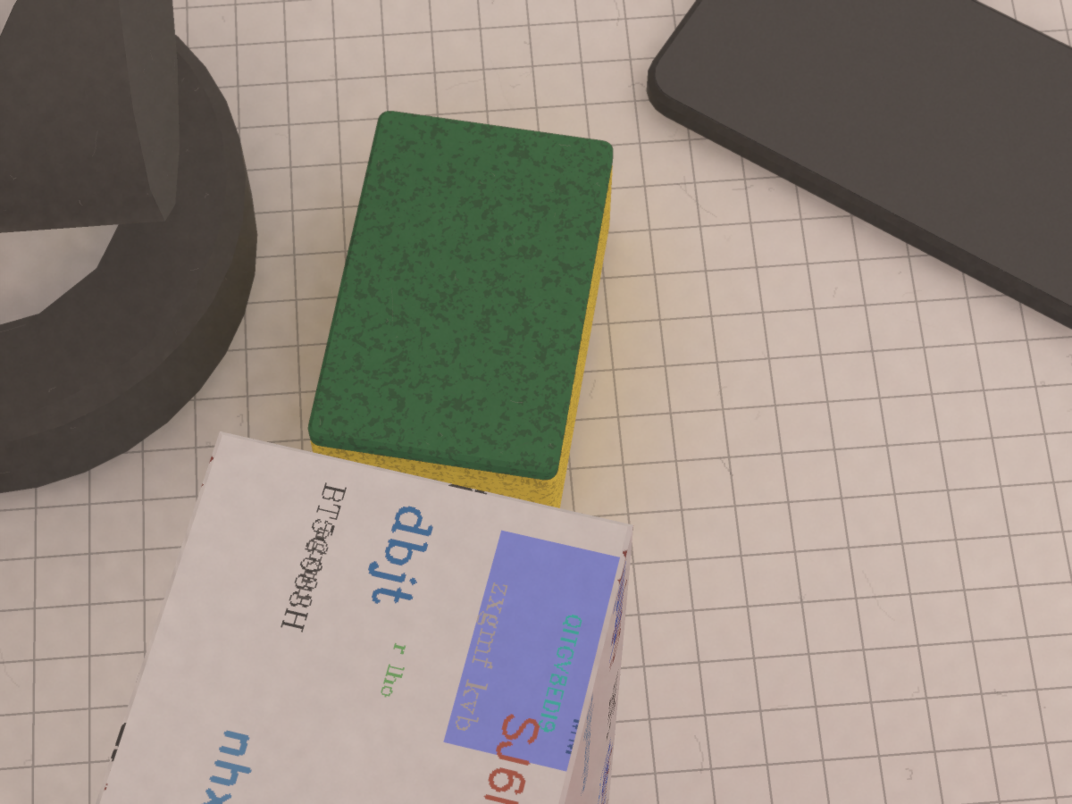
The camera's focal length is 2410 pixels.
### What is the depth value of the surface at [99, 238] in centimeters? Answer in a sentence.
The distance from the camera to the surface at [99, 238] is 56.0 centimetres.

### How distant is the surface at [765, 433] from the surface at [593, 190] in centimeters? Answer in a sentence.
Measured point to point, the surface at [593, 190] and the surface at [765, 433] are 7.3 centimetres apart.

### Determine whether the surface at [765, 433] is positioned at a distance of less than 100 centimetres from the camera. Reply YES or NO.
YES

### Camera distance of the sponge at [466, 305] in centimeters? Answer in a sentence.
Judging by eye, the sponge at [466, 305] is 55.6 centimetres from the camera.

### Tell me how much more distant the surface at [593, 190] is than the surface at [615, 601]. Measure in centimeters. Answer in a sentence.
The depth of the surface at [593, 190] exceeds that of the surface at [615, 601] by 18.8 centimetres.

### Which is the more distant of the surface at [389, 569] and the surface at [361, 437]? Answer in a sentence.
Of the two, the surface at [389, 569] and the surface at [361, 437], the farther is the surface at [361, 437].

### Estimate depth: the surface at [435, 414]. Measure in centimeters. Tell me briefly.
The surface at [435, 414] sits 54.4 centimetres from the camera.

